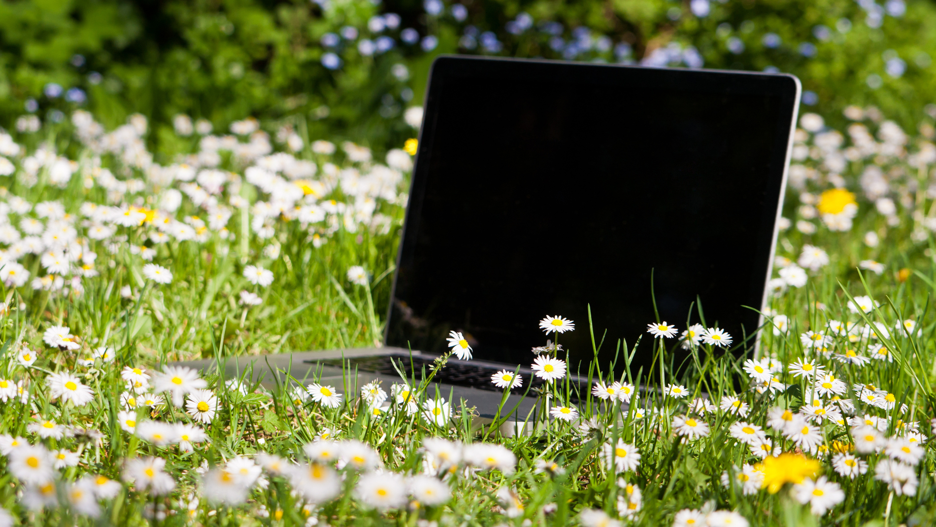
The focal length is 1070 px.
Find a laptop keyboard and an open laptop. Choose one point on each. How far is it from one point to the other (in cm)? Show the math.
Laptop keyboard: at (445, 373), depth ≈ 65.9 cm
Open laptop: at (578, 215), depth ≈ 69.2 cm
Gap in the image plane ≈ 13.0 cm
Depth gap = 69.2 − 65.9 = 3.3 cm
Straight-line distance = √(gap in the image plane² + depth gap²) = √(13.0² + 3.3²) = 13.4 cm
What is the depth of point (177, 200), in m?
0.918
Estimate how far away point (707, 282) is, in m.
0.659
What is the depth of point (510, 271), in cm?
70.1
